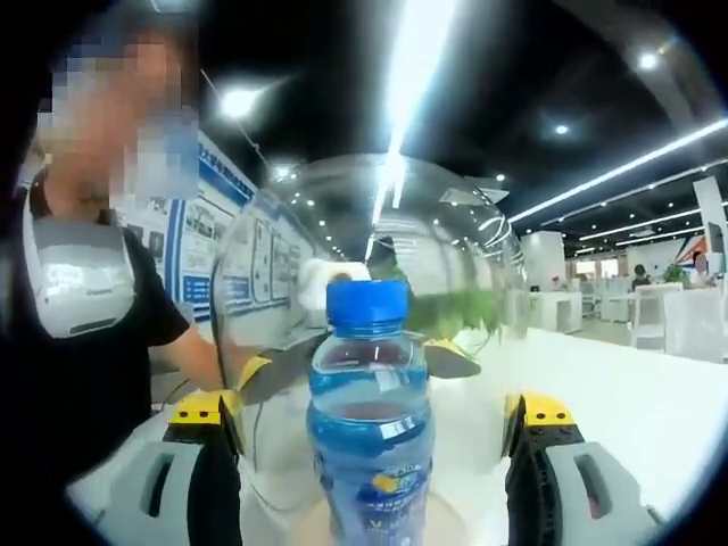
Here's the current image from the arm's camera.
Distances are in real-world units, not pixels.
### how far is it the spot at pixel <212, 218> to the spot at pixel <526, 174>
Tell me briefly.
About 4.21 m.

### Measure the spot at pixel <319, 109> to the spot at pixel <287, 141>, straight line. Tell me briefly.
Close to 0.73 m.

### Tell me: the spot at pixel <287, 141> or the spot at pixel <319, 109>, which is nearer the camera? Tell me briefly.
The closer one is the spot at pixel <319, 109>.

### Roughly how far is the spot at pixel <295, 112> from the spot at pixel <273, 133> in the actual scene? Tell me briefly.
Around 0.49 m, point to point.

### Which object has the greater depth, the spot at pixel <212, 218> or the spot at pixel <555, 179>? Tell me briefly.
the spot at pixel <555, 179>

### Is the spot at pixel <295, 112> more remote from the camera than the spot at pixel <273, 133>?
no

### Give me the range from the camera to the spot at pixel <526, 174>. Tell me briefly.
Maybe 2.87 m.

